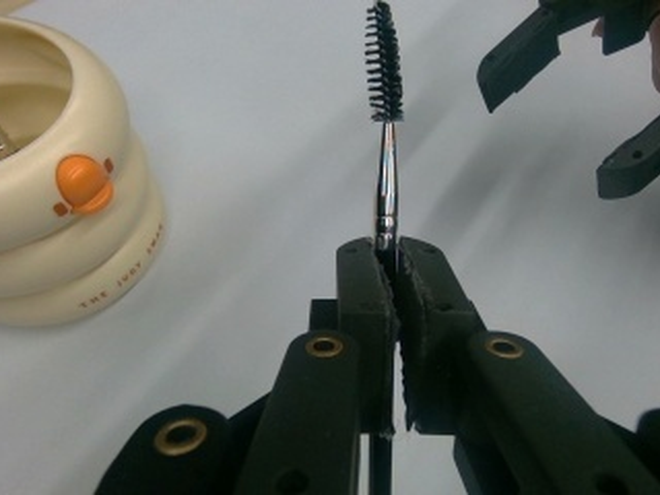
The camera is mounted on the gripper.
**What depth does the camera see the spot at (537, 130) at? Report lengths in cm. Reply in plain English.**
From where the picture was taken, the spot at (537, 130) is about 32.1 cm away.

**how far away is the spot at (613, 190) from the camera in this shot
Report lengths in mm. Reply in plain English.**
The spot at (613, 190) sits 154 mm from the camera.

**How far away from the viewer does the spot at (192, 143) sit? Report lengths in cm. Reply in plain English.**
Measured from the camera, the spot at (192, 143) is 28.1 cm away.

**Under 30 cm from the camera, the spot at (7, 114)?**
Yes

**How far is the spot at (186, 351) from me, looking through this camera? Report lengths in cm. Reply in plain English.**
The spot at (186, 351) has a depth from the camera of 21.6 cm.

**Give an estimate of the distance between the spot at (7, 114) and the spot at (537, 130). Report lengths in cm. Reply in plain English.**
The direct distance between the spot at (7, 114) and the spot at (537, 130) works out to 32.2 cm.

